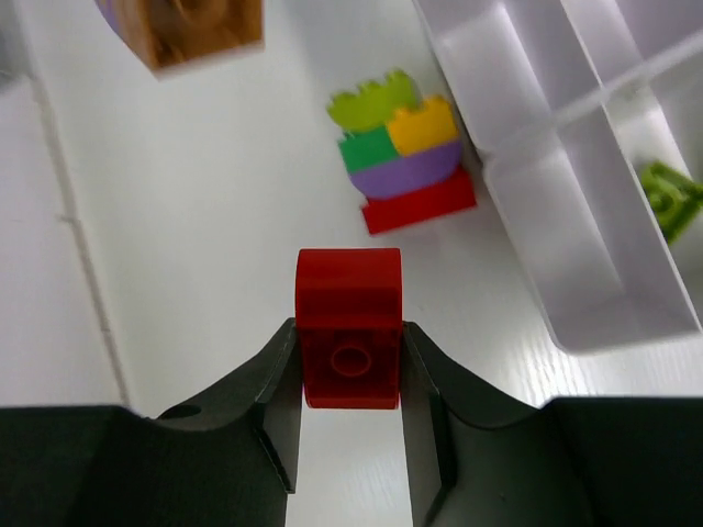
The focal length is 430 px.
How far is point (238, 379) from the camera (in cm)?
9.3
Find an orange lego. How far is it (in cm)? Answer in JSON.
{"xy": [423, 129], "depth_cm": 21.5}
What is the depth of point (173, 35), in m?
0.10
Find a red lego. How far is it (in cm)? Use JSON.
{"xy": [347, 288], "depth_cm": 12.3}
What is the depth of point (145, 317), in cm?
34.3
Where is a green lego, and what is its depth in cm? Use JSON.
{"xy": [359, 112], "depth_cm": 23.1}
